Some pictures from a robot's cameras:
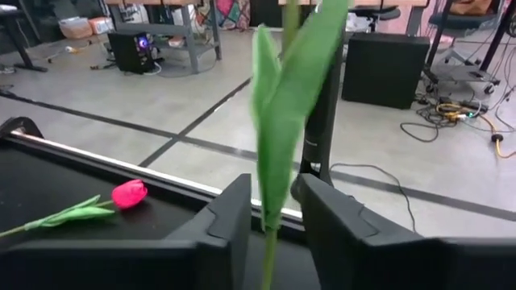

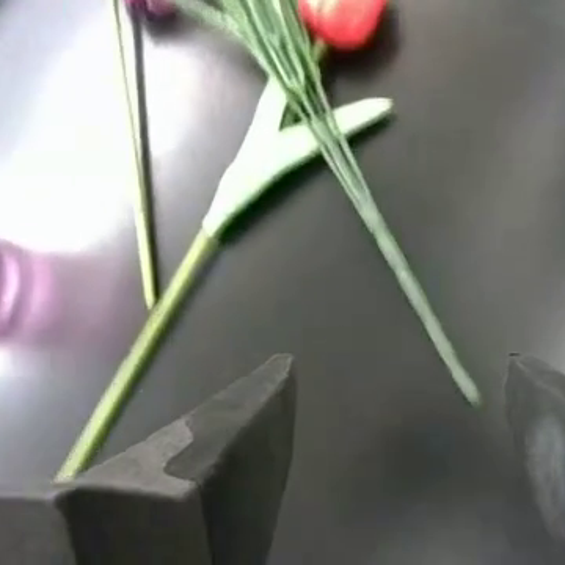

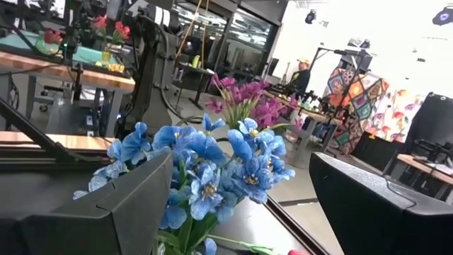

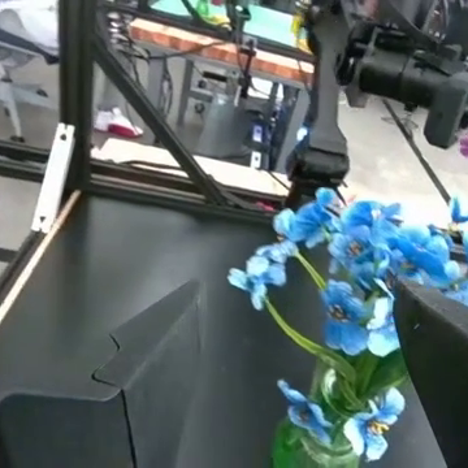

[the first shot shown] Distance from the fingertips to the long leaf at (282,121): 3.4 cm.
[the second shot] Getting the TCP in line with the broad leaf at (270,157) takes 4.8 cm left and 3.3 cm up.
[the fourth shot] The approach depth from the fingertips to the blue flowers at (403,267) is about 8.4 cm.
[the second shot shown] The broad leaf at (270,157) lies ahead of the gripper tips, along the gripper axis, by 13.2 cm.
